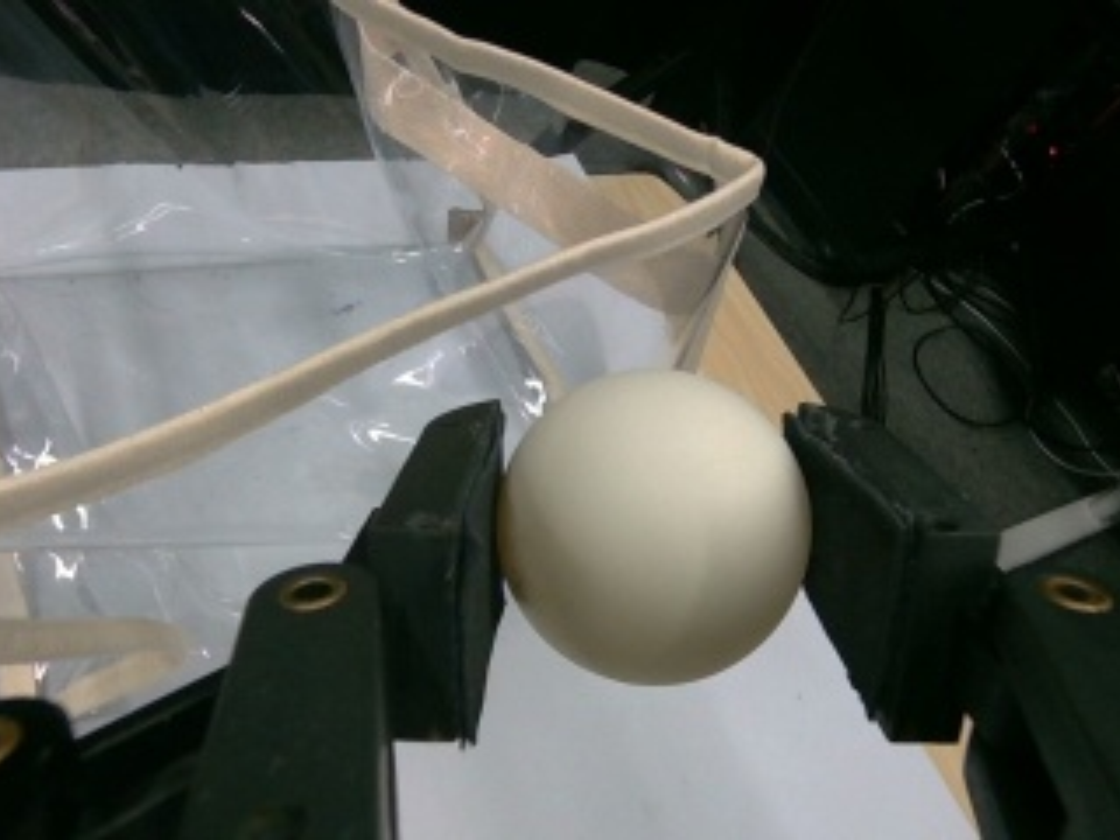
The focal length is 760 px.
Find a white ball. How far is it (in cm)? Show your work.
Position in the image: (652, 537)
Endpoints: (502, 528), (810, 528)
Size in the image = 810 - 502 = 308 px
Real size ≈ 3.6 cm
Depth = focal length × real size / size in the image = 760 × 3.6 / 308 = 8.9 cm
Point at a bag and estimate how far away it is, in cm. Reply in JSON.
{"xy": [187, 288], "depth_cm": 36.4}
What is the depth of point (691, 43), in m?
1.328
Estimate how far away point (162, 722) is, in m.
0.063
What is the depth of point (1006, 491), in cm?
139.9
